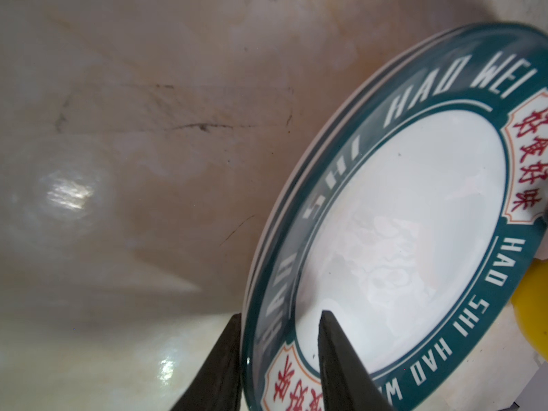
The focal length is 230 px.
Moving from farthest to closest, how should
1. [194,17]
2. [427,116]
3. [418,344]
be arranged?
[418,344] → [427,116] → [194,17]

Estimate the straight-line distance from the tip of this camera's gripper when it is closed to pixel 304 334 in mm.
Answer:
18

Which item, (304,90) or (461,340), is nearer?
(304,90)

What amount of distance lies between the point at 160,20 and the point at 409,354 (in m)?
0.21

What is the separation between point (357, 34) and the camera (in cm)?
8.0

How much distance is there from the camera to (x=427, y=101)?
0.08 meters

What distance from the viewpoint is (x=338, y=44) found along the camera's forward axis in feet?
0.26

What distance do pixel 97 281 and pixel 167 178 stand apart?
0.134 feet

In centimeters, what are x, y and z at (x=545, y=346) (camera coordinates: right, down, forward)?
(24.6, 11.9, 20.5)

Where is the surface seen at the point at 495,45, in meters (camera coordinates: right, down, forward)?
(0.071, -0.048, 0.070)

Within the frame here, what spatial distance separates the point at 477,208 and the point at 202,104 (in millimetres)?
155

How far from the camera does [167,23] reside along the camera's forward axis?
2.40 inches

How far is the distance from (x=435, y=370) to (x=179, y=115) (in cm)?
21.0

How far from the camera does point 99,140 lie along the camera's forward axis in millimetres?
65

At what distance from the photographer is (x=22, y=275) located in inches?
2.79

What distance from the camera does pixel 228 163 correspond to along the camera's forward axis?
0.265 feet

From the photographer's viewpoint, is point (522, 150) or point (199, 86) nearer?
point (199, 86)

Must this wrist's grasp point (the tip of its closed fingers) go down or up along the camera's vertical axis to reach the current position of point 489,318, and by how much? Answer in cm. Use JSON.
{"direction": "down", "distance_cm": 2.7}

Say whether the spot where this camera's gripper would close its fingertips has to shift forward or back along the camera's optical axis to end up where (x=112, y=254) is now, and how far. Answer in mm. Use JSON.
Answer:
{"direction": "back", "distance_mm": 18}

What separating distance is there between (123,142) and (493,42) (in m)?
0.12

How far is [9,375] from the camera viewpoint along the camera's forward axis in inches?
3.16

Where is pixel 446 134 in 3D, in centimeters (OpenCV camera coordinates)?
(7.4, -2.9, 9.5)

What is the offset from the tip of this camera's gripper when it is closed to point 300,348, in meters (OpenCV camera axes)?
(0.010, 0.013, 0.010)

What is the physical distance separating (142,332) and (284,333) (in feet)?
0.18

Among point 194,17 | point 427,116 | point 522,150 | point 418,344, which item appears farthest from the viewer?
point 418,344

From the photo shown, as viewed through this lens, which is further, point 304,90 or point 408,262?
point 408,262

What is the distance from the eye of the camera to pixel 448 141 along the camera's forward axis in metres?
0.10
